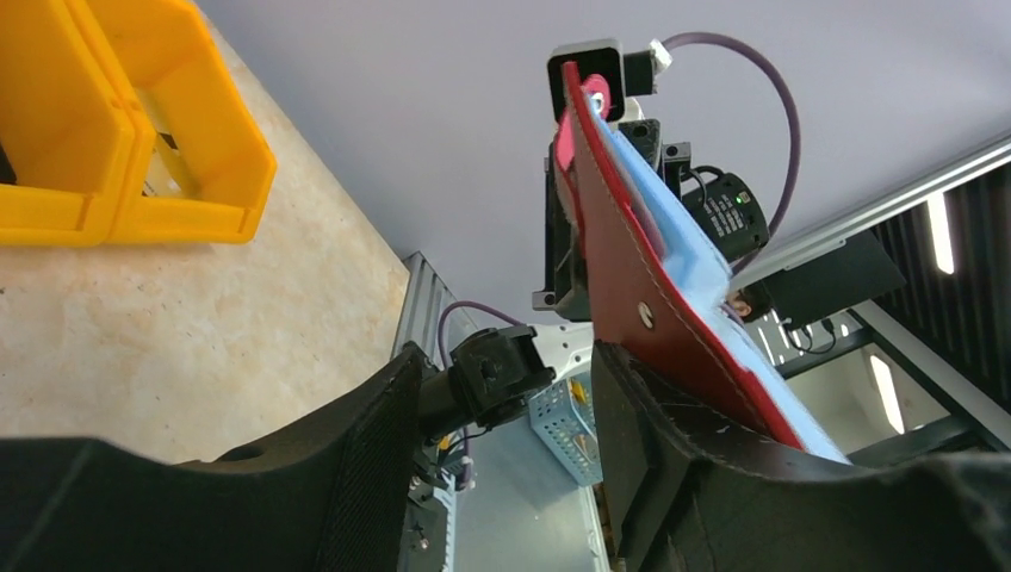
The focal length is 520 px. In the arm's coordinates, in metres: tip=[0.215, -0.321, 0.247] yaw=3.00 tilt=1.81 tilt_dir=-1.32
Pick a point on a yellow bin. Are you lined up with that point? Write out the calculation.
Yellow bin: pixel (64, 122)
Spot straight below the gripper: (513, 352)
Error right in the picture ≈ -0.174 m
Error up in the picture ≈ 0.158 m
Picture right, in the arm's axes = (cos(yaw), sin(yaw)) = (cos(3.00), sin(3.00)) = (-0.990, 0.141)
Picture up, in the arm's axes = (-sin(yaw), cos(yaw)) = (-0.141, -0.990)
Move = error right × picture right + error up × picture up = -0.174 × (-0.990, 0.141) + 0.158 × (-0.141, -0.990) = (0.150, -0.181) m
Target = tip + move = (0.215, -0.321) + (0.150, -0.181) = (0.365, -0.502) m
Length of the move = √(0.150² + (-0.181)²) = 0.235 m
Lined up (within 0.02 m)? 0.235 ≥ 0.02, so no
